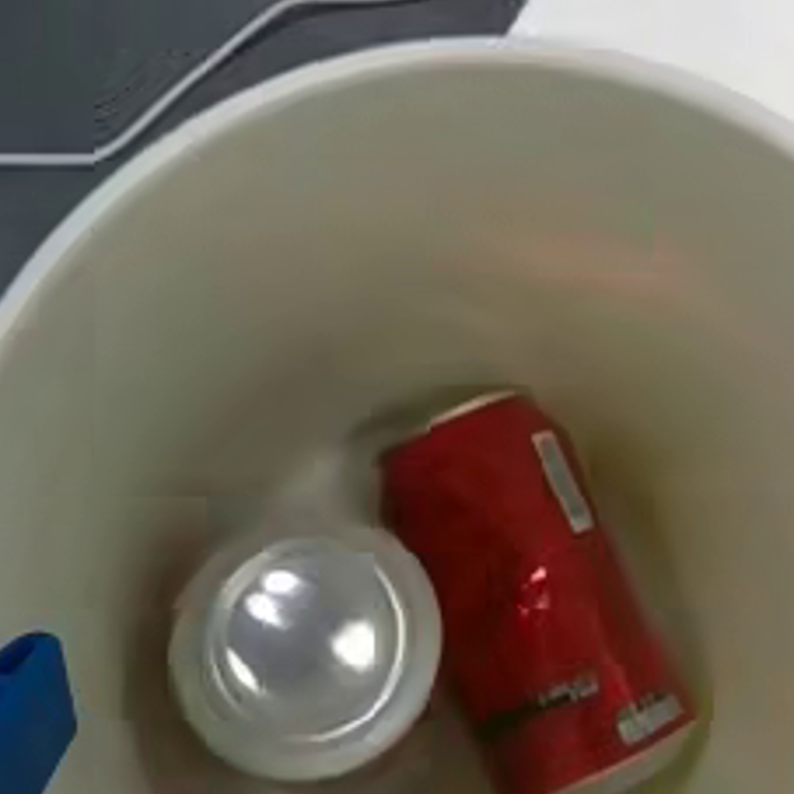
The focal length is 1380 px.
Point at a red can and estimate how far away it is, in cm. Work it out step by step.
Position in the image: (536, 596)
Edge pixels: (442, 418), (608, 777)
Size in the image = √((608 - 442)² + (777 - 418)²) = 396 px
Real size ≈ 10.7 cm
Distance from the camera = focal length · real size / size in the image = 1380 · 10.7 / 396 = 37.3 cm
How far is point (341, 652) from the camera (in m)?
0.324
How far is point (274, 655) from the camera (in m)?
0.320
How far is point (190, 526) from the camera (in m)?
0.363
